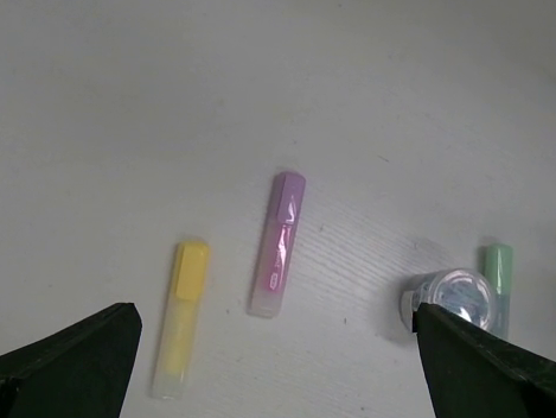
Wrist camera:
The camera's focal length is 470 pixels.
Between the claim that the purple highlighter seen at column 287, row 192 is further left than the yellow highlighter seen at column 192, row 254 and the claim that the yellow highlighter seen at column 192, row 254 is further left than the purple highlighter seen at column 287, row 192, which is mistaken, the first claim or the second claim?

the first claim

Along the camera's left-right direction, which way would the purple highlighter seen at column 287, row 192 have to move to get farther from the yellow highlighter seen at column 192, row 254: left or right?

right

